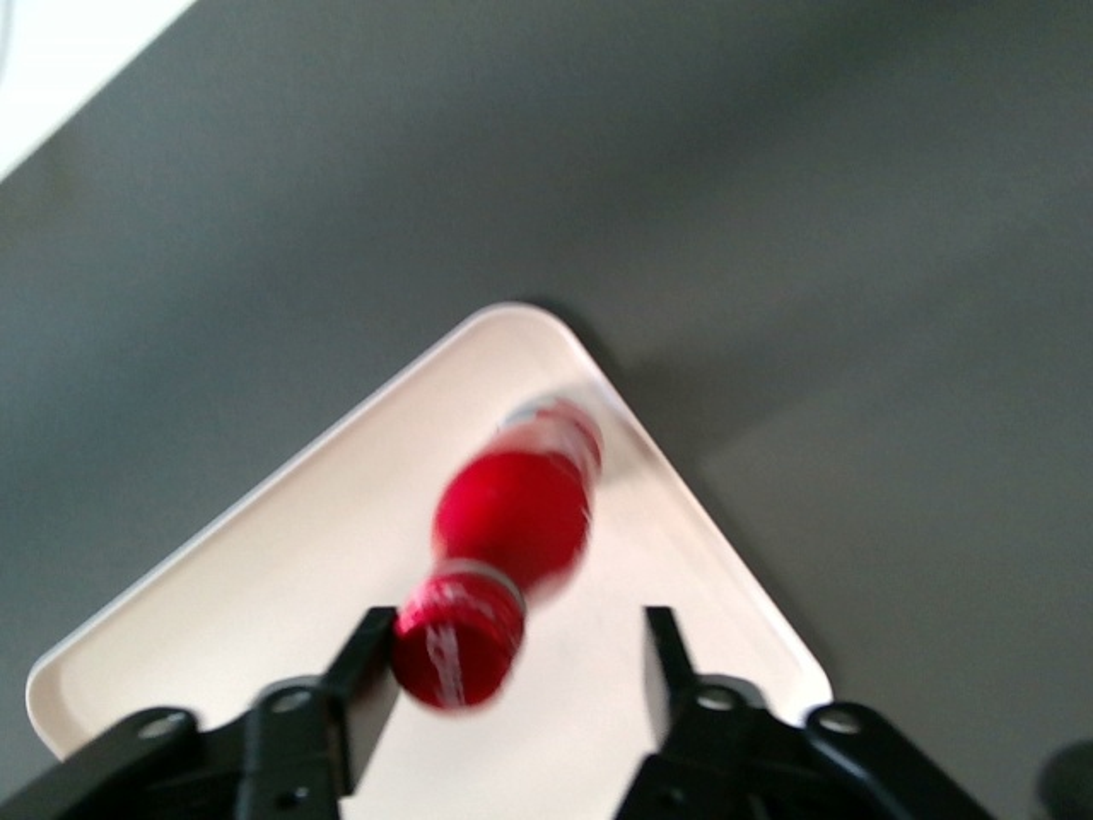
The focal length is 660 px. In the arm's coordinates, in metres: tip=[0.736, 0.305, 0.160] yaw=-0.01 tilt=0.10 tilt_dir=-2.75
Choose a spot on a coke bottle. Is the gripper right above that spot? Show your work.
Coke bottle: at (494, 554)
Spot straight below the gripper: (512, 637)
Error right in the picture ≈ -0.005 m
Error up in the picture ≈ 0.017 m
Picture right, in the arm's axes = (cos(yaw), sin(yaw)) = (cos(-0.01), sin(-0.01)) = (1.000, -0.010)
Picture up, in the arm's axes = (-sin(yaw), cos(yaw)) = (0.010, 1.000)
Move = error right · picture right + error up · picture up = -0.005 · (1.000, -0.010) + 0.017 · (0.010, 1.000) = (-0.005, 0.017) m
Goal = tip + move = (0.736, 0.305) + (-0.005, 0.017) = (0.731, 0.322) m
Length of the move = √((-0.005)² + 0.017²) = 0.018 m
Lined up (within 0.02 m)? 0.018 < 0.02, so yes
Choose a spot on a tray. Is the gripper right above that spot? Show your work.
Tray: at (257, 583)
Spot straight below the gripper: (512, 637)
Error right in the picture ≈ -0.163 m
Error up in the picture ≈ -0.066 m (as if seen from straight overhead; perspective puts the point's pixel above the landing spot)
Picture right, in the arm's axes = (cos(yaw), sin(yaw)) = (cos(-0.01), sin(-0.01)) = (1.000, -0.010)
Picture up, in the arm's axes = (-sin(yaw), cos(yaw)) = (0.010, 1.000)
Move = error right · picture right + error up · picture up = -0.163 · (1.000, -0.010) + (-0.066) · (0.010, 1.000) = (-0.164, -0.064) m
Goal = tip + move = (0.736, 0.305) + (-0.164, -0.064) = (0.572, 0.241) m
Length of the move = √((-0.164)² + (-0.064)²) = 0.176 m
Lined up (within 0.02 m)? 0.176 ≥ 0.02, so no
